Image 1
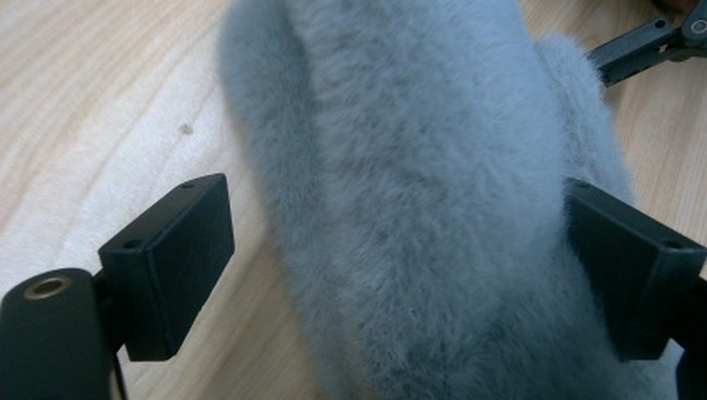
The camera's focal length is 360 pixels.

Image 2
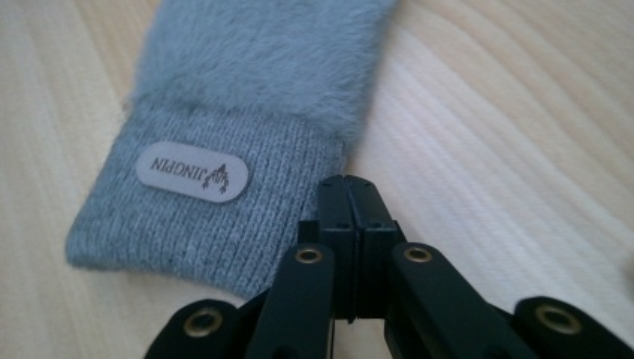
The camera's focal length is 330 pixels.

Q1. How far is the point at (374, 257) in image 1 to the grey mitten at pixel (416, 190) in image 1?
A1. My estimate is 1.8 centimetres.

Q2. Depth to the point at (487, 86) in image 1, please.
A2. The depth is 8.5 centimetres.

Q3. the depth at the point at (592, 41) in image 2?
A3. I'd estimate 14.3 centimetres.

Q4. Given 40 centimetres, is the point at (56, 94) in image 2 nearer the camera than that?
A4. yes

